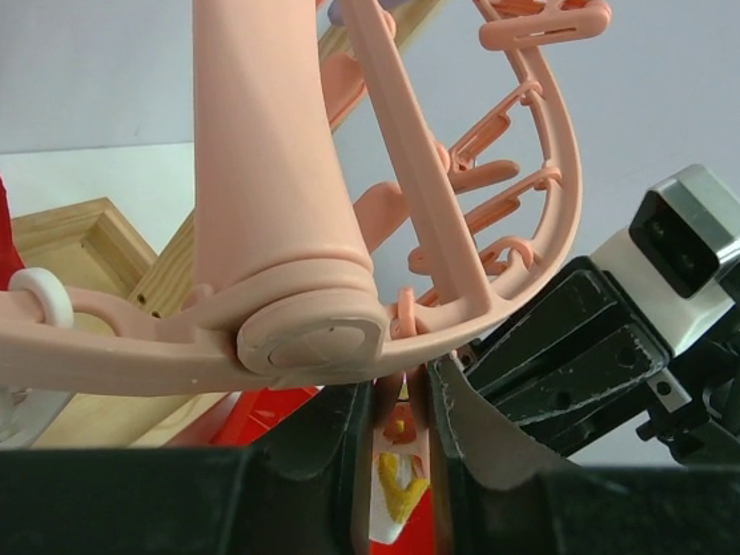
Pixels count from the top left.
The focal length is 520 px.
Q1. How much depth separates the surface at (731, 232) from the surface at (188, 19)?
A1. ~392 mm

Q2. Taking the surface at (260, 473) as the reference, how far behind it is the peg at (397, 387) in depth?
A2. ~84 mm

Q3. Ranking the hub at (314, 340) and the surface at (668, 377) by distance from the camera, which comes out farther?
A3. the surface at (668, 377)

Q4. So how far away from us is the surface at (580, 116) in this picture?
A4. ~673 mm

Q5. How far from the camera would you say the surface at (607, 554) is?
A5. ~29 mm

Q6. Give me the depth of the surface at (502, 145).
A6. ~736 mm

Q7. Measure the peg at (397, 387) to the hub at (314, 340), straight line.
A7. ~47 mm

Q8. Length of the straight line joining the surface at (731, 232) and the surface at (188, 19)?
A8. ~581 mm

